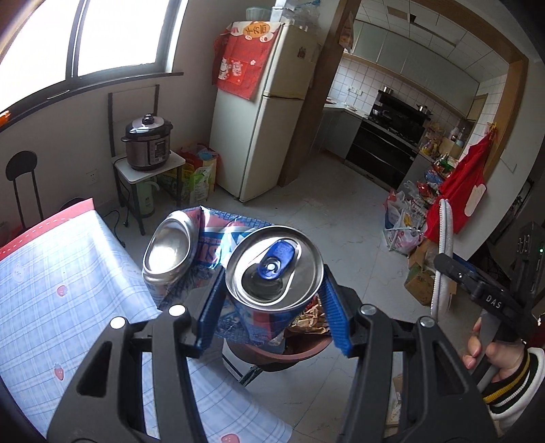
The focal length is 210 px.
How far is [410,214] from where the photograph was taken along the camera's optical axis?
173.9 cm

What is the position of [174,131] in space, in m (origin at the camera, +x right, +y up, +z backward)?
(-0.751, 0.672, -1.377)

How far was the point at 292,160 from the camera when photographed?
186.3cm

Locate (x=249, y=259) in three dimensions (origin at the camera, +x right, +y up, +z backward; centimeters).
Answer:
(-1.2, -2.2, -11.3)

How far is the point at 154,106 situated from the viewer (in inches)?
43.39

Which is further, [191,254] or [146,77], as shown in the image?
[146,77]

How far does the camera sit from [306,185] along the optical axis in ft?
7.185

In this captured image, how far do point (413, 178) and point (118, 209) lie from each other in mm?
3346

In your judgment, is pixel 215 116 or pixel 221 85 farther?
pixel 215 116

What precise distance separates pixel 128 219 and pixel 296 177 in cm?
167.2

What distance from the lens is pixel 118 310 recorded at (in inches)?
9.48

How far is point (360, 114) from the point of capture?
2576mm

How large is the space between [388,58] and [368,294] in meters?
3.066

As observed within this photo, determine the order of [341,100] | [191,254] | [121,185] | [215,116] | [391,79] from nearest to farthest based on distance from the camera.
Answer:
[191,254] → [121,185] → [215,116] → [391,79] → [341,100]

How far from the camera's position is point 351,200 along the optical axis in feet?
7.291

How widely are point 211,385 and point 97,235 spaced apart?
1.198 ft

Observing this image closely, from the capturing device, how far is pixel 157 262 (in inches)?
5.01
